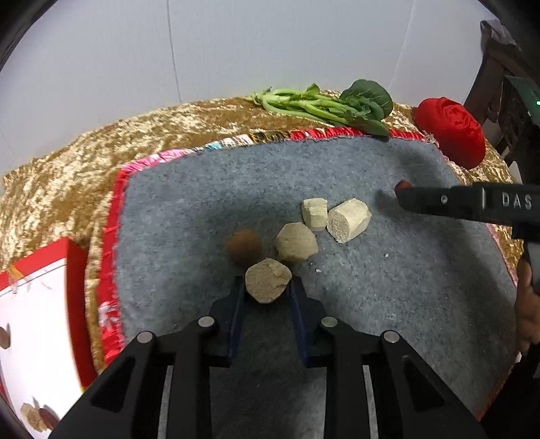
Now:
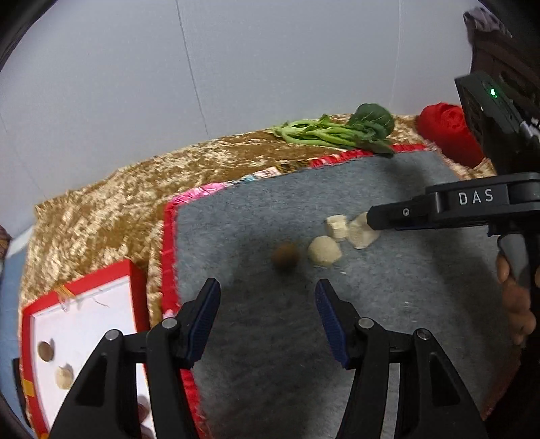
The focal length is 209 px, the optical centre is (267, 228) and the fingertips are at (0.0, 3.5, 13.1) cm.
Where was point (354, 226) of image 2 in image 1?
[337, 214]
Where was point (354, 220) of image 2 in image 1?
[338, 207]
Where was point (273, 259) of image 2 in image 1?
[230, 248]
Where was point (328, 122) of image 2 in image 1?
[317, 94]
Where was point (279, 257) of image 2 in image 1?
[236, 246]
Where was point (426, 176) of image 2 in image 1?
[424, 168]
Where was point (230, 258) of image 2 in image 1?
[177, 242]
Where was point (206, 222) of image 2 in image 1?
[157, 195]
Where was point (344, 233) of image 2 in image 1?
[323, 221]
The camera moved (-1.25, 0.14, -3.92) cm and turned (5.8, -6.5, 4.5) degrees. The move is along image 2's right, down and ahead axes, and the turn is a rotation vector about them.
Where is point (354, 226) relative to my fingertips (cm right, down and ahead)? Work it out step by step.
In image 1: (337, 214)
Lens distortion: too large to triangulate
Depth by eye: about 17.3 cm
Right of the camera: about 7.7 cm
Down from the camera: about -0.2 cm
From the fingertips = (right, down, depth) - fingertips = (7.7, -0.2, 17.3) - (0.0, 3.5, 13.1) = (7.7, -3.7, 4.2) cm
Between the fingers? no
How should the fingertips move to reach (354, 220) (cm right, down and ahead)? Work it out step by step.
In image 1: (338, 207)
Lens distortion: too large to triangulate
Depth by eye: about 17.6 cm
Right of the camera: about 7.8 cm
Down from the camera: about -0.7 cm
From the fingertips = (right, down, depth) - fingertips = (7.8, -0.7, 17.6) - (0.0, 3.5, 13.1) = (7.8, -4.2, 4.5) cm
Between the fingers? no
